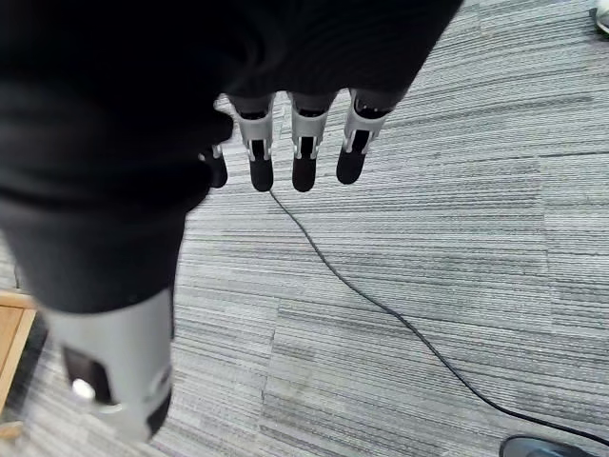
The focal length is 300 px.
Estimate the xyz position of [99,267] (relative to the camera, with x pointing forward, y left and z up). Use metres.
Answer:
(0.056, 0.037, -0.004)

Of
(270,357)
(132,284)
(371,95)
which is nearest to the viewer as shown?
(132,284)

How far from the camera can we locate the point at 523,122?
0.526 m

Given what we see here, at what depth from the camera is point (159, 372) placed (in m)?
0.076

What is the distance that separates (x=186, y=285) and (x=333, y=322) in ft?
1.285

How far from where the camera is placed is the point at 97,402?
0.070m

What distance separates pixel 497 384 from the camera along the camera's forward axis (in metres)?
0.448

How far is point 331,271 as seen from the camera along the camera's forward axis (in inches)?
23.49

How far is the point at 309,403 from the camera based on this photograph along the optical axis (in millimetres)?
549

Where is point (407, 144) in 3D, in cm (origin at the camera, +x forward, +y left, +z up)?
(60.3, -22.2, 20.5)

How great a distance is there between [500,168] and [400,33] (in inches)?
22.42

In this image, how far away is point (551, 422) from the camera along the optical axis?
0.412 meters

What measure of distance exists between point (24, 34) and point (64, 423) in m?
1.110

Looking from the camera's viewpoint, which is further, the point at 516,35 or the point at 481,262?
the point at 516,35

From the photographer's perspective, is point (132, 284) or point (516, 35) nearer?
point (132, 284)

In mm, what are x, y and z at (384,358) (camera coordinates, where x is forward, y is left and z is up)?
(517, -151, -196)

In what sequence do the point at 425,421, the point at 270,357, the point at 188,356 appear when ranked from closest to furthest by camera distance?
the point at 425,421 < the point at 270,357 < the point at 188,356

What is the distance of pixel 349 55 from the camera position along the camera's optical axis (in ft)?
0.232

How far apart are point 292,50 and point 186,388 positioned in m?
0.746

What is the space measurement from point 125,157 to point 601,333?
600 millimetres

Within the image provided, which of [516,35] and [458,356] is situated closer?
[458,356]

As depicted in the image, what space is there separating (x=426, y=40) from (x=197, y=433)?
0.755 metres

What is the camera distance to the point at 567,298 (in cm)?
44.0
